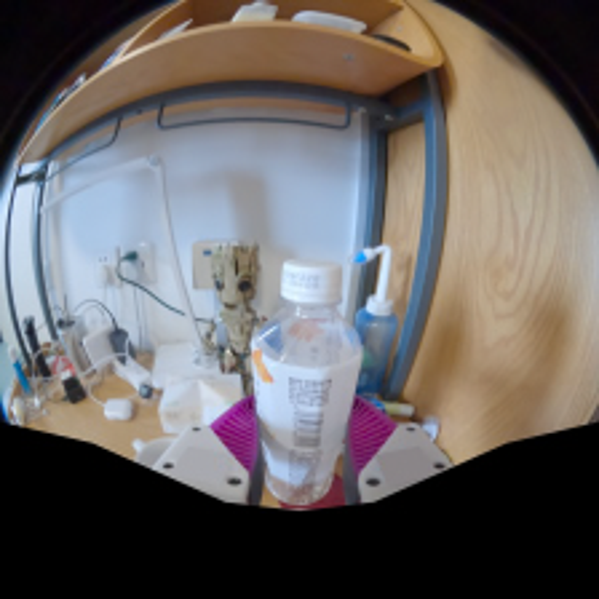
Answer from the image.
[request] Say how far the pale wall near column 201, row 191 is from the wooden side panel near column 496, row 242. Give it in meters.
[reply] 0.460
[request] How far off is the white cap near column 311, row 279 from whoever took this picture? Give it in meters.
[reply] 0.092
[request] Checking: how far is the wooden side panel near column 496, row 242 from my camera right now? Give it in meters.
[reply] 0.179
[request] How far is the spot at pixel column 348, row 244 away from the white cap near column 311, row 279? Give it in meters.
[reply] 0.402
